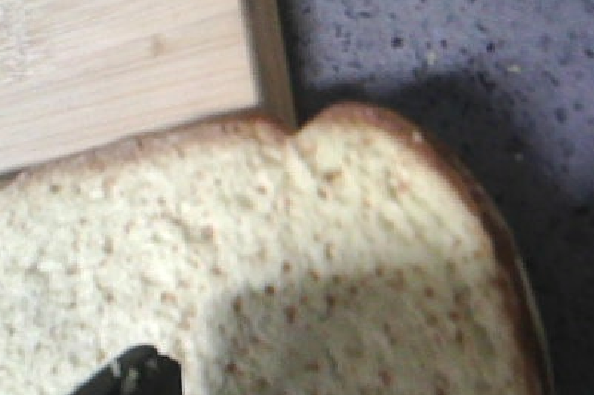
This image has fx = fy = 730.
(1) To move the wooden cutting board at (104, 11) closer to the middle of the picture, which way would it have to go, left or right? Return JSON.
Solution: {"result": "right"}
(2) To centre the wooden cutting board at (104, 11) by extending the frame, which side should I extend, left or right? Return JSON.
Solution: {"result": "left"}
